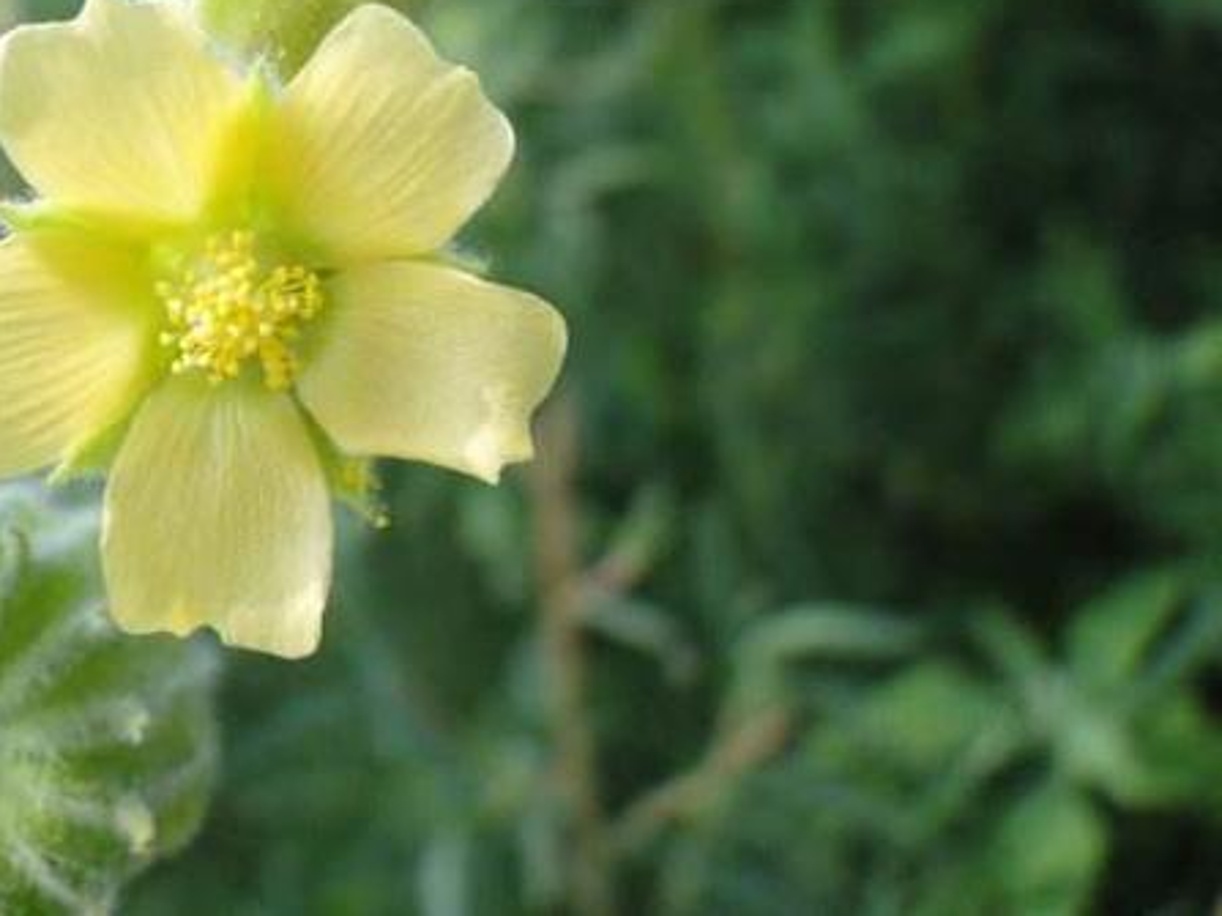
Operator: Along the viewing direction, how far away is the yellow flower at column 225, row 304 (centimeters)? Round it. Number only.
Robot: 14
